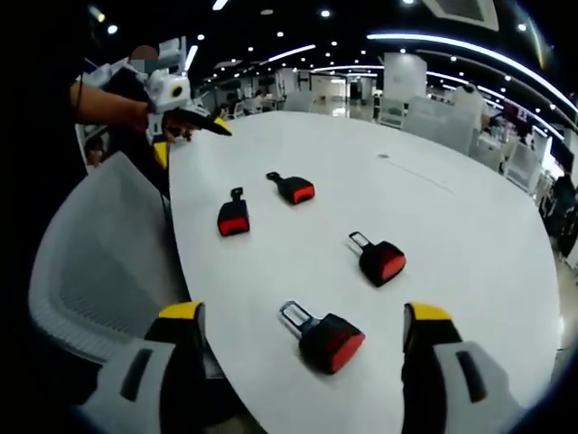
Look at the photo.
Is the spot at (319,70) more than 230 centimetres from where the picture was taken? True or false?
true
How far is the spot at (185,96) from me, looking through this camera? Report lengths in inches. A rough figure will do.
Looks like 10 inches.
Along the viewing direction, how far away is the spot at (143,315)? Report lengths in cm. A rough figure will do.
The depth is 13 centimetres.
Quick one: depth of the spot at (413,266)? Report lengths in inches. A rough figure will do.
9 inches or so.
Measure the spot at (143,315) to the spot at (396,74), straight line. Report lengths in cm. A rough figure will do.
Approximately 512 centimetres.
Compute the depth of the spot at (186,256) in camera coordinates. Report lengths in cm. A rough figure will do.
Somewhere near 26 centimetres.
